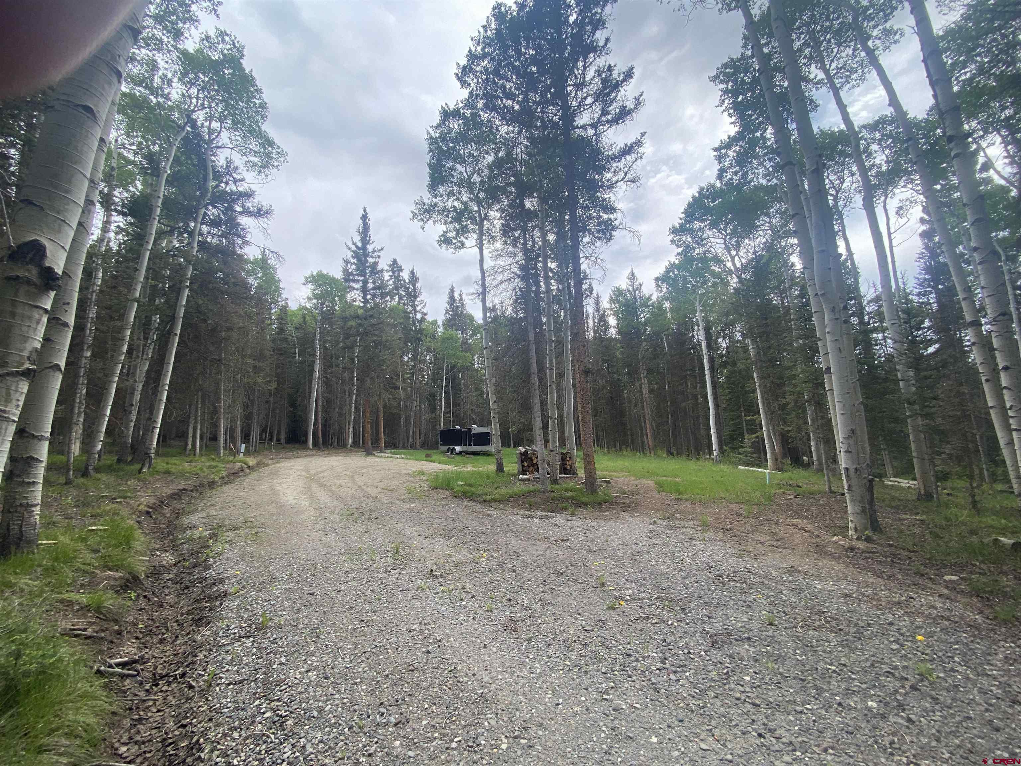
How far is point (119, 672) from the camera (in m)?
2.539
